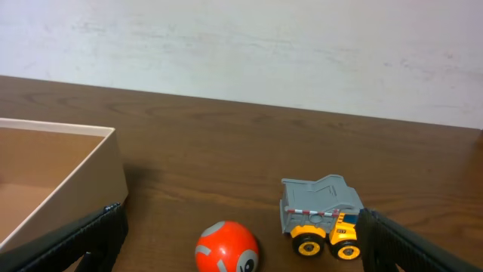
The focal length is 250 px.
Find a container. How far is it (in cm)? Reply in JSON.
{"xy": [75, 177], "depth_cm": 21.8}
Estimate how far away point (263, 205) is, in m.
0.33
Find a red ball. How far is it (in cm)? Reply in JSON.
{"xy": [226, 248], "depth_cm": 20.9}
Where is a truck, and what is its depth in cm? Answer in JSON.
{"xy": [321, 215], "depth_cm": 24.2}
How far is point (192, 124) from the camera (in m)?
0.50
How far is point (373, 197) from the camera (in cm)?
35.6
